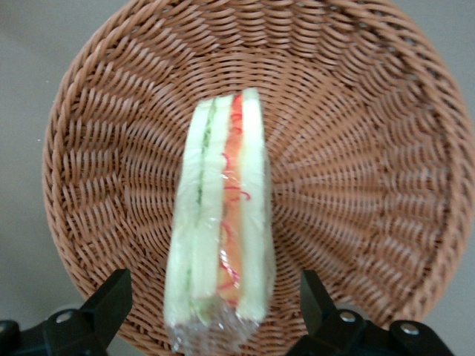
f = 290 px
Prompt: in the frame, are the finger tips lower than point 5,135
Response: Yes

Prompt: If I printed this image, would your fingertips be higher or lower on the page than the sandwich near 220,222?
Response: Lower

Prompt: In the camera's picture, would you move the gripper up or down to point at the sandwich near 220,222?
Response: Up

